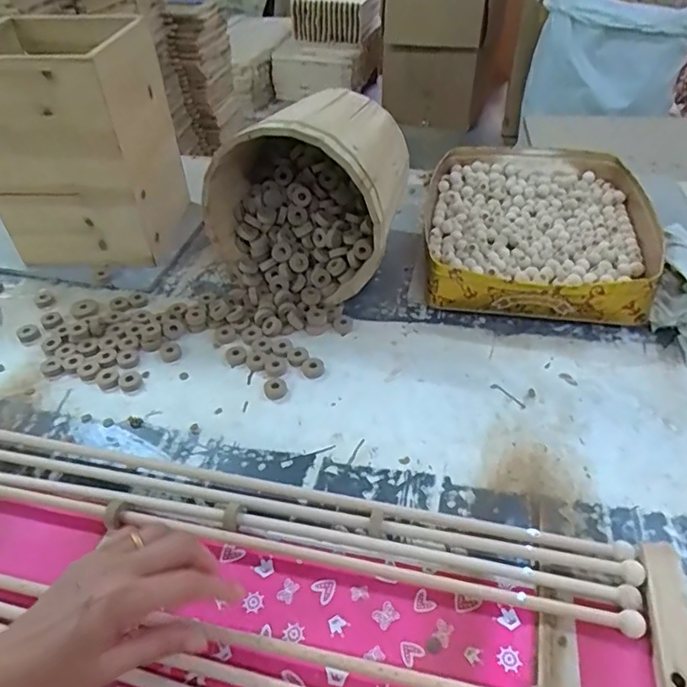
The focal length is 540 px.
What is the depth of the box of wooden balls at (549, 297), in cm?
77.6
